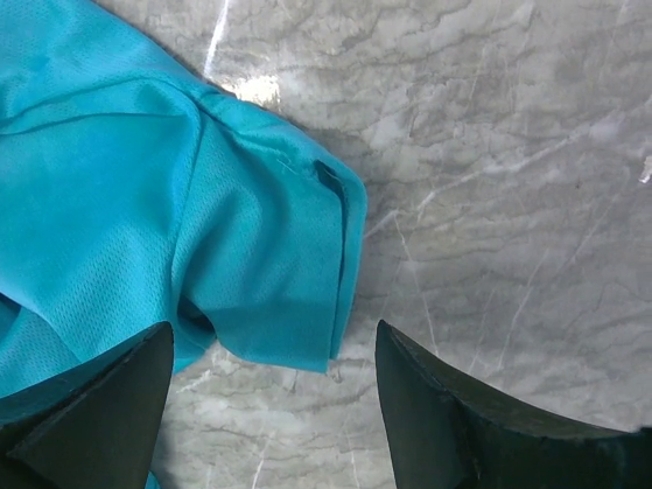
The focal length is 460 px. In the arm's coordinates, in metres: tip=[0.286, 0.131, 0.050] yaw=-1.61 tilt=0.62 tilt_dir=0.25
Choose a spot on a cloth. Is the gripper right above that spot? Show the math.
Cloth: pixel (96, 197)
Going straight down, the gripper lands at: (283, 315)
Error right in the image ≈ -0.074 m
Error up in the image ≈ 0.039 m
Image right, in the arm's axes = (cos(yaw), sin(yaw)) = (cos(-1.61), sin(-1.61)) = (-0.039, -0.999)
Image up, in the arm's axes = (-sin(yaw), cos(yaw)) = (0.999, -0.039)
Move = error right × image right + error up × image up = -0.074 × (-0.039, -0.999) + 0.039 × (0.999, -0.039) = (0.042, 0.072) m
New position = tip + move = (0.286, 0.131) + (0.042, 0.072) = (0.328, 0.203) m
Length of the move = √(0.042² + 0.072²) = 0.083 m
Lined up (within 0.02 m)? 0.083 ≥ 0.02, so no
